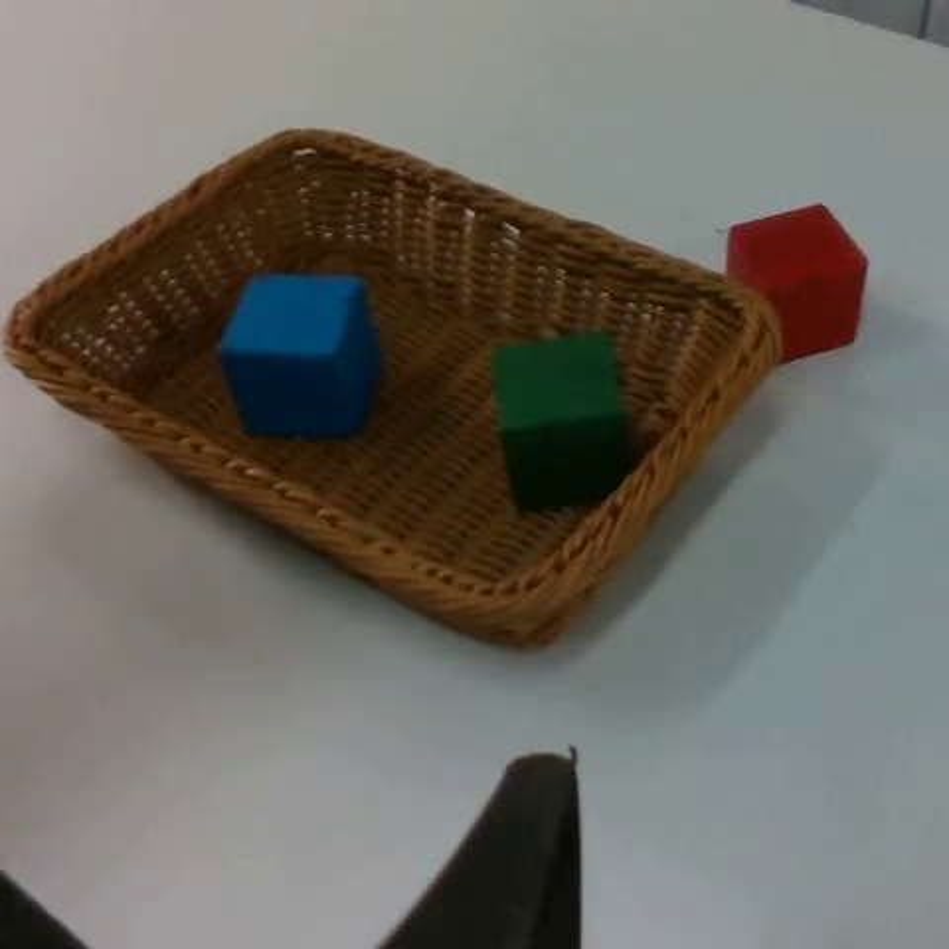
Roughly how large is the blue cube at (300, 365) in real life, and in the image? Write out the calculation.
True size ≈ 7.1 cm
Edge pixels: (300, 275), (300, 437)
Size in the image = 437 − 275 = 162 px
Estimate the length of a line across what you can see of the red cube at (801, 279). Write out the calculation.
True size ≈ 6.6 cm
Edge pixels: (783, 214), (821, 351)
Size in the image = √((821 − 783)² + (351 − 214)²) = 142 px
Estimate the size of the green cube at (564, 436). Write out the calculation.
True size ≈ 6.7 cm
Edge pixels: (550, 340), (575, 502)
Size in the image = √((575 − 550)² + (502 − 340)²) = 164 px
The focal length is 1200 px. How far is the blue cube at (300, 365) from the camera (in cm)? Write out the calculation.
Distance = focal length × true size ÷ size in the image = 1200 × 7.1 ÷ 162 = 52.6 cm
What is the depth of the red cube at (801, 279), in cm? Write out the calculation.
Distance = focal length × true size ÷ size in the image = 1200 × 6.6 ÷ 142 = 55.8 cm
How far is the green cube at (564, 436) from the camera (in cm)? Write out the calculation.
Distance = focal length × true size ÷ size in the image = 1200 × 6.7 ÷ 164 = 49.0 cm
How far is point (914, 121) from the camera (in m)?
0.705
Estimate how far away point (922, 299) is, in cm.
60.1
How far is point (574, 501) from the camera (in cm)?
50.0
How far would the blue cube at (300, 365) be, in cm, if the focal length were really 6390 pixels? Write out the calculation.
Distance = focal length × true size ÷ size in the image = 6390 × 7.1 ÷ 162 = 280.1 cm
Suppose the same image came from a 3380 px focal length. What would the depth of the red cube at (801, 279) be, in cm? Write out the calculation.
Distance = focal length × true size ÷ size in the image = 3380 × 6.6 ÷ 142 = 157.1 cm
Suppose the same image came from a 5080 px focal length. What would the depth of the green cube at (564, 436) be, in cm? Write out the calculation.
Distance = focal length × true size ÷ size in the image = 5080 × 6.7 ÷ 164 = 207.5 cm
